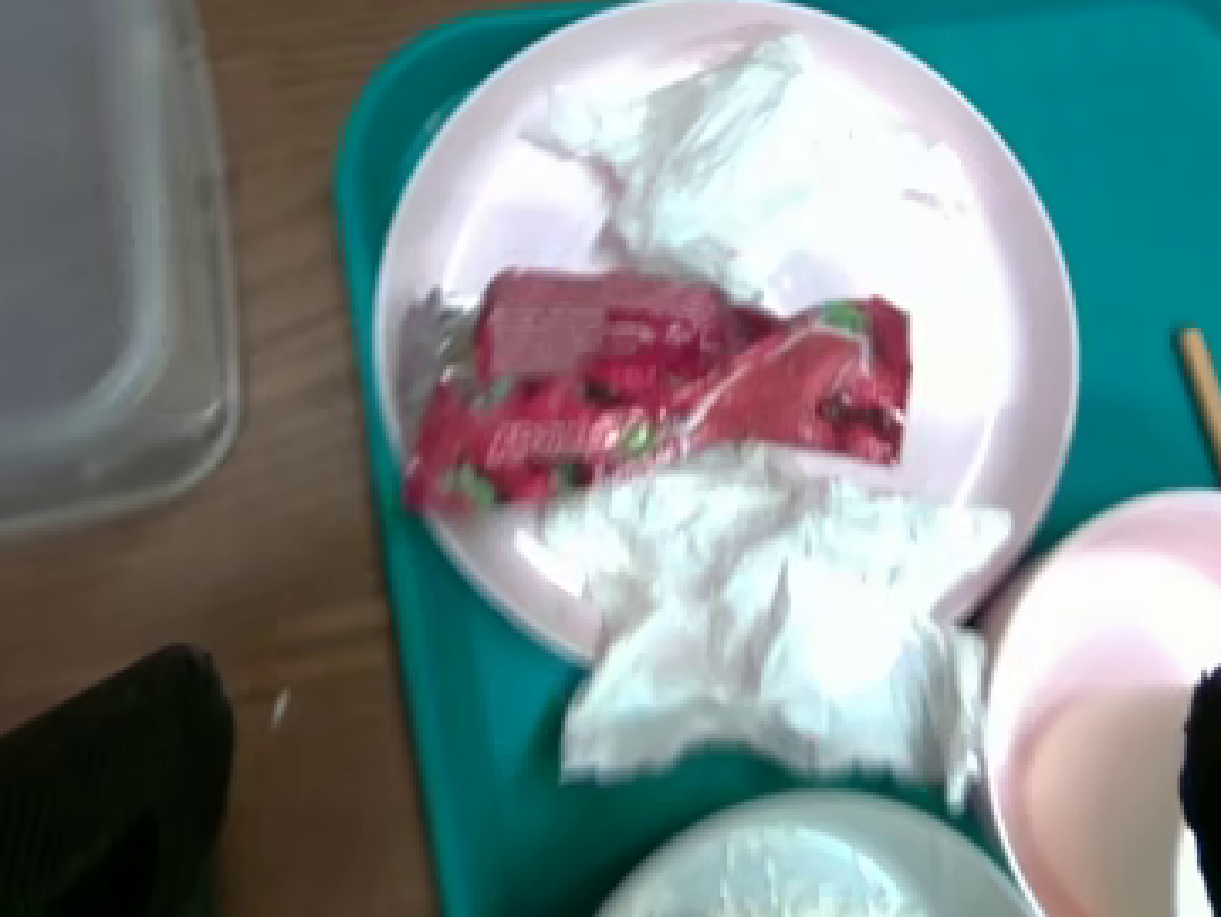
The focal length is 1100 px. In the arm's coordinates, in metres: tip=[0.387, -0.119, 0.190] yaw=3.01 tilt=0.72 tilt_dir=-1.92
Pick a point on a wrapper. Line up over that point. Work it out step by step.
Wrapper: pixel (661, 380)
Spot straight below the gripper: (571, 634)
Offset right in the picture ≈ 0.018 m
Offset up in the picture ≈ 0.060 m
Picture right, in the arm's axes = (cos(yaw), sin(yaw)) = (cos(3.01), sin(3.01)) = (-0.991, 0.131)
Picture up, in the arm's axes = (-sin(yaw), cos(yaw)) = (-0.131, -0.991)
Move = offset right * picture right + offset up * picture up = 0.018 * (-0.991, 0.131) + 0.060 * (-0.131, -0.991) = (-0.026, -0.057) m
Target = tip + move = (0.387, -0.119) + (-0.026, -0.057) = (0.361, -0.176) m
Length of the move = sqrt((-0.026)^2 + (-0.057)^2) = 0.063 m
Already lined up (within 0.02 m)? 0.063 >= 0.02, so no
